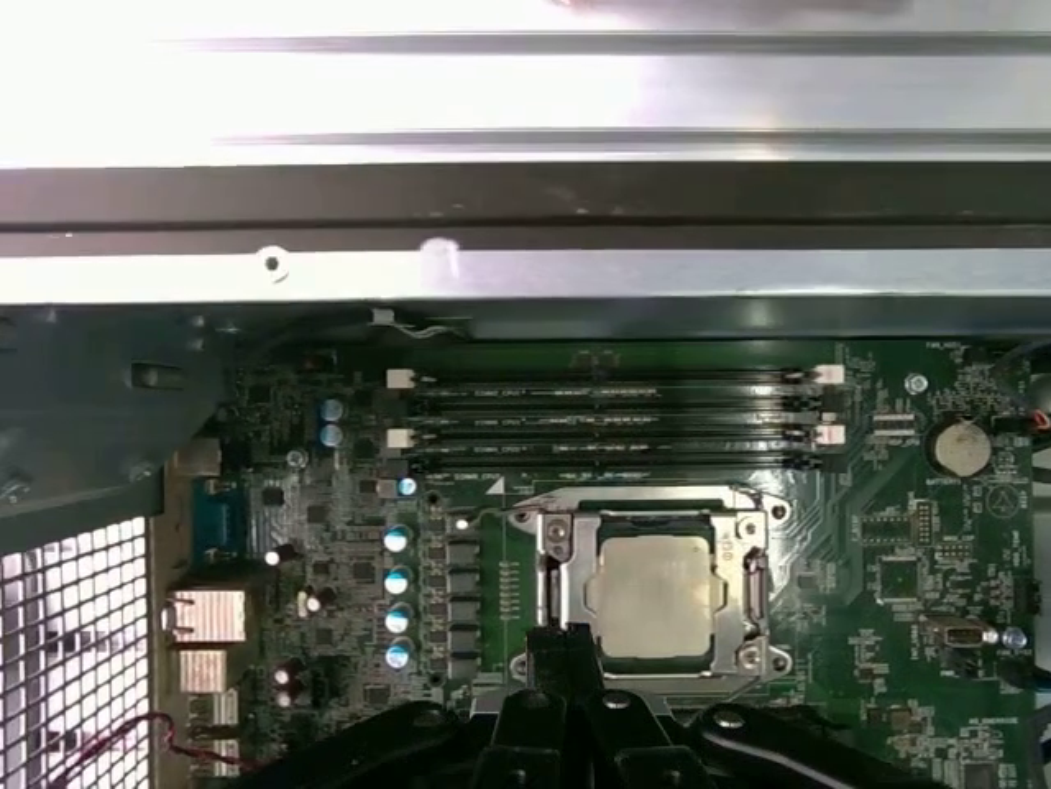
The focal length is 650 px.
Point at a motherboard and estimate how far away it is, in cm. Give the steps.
Location: (775, 525)
Opposite edges: (195, 534), (1032, 567)
Span in the image = √((1032 − 195)² + (567 − 534)²) = 838 px
True span ≈ 30.4 cm
Depth = focal length × true span ÷ span in the image = 650 × 30.4 ÷ 838 = 23.6 cm
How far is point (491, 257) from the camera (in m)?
0.089
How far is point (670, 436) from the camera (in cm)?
23.7
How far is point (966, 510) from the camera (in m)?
0.239
